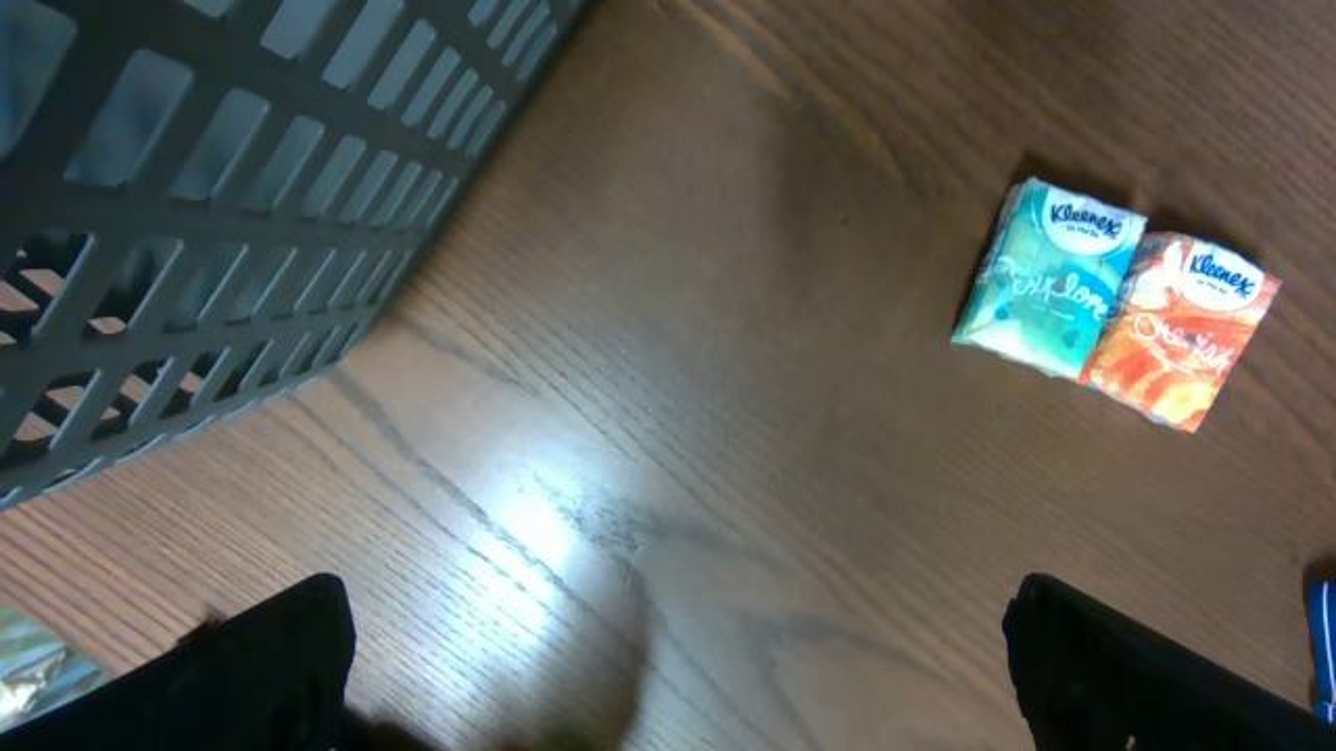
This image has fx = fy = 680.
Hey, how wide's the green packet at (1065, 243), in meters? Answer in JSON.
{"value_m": 0.055}
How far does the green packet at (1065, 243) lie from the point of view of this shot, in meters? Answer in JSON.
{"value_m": 0.281}
